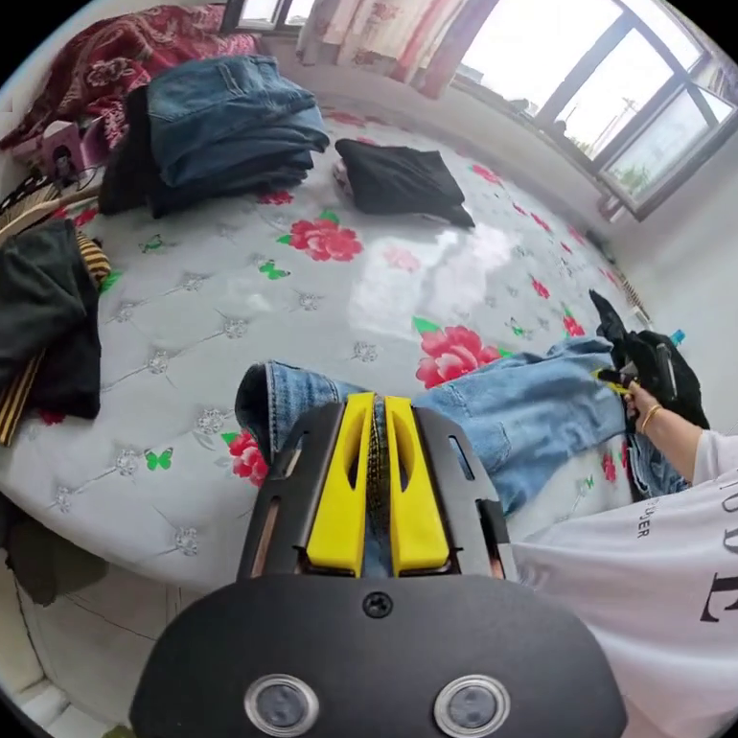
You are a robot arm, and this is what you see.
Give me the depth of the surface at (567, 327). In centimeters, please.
65.6 cm
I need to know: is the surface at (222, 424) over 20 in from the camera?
no
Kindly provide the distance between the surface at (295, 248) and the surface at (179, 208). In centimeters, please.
27.5 cm
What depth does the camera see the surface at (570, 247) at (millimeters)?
1091 mm
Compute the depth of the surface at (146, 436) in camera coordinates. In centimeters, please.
25.2 cm
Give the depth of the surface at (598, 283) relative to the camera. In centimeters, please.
103.5 cm
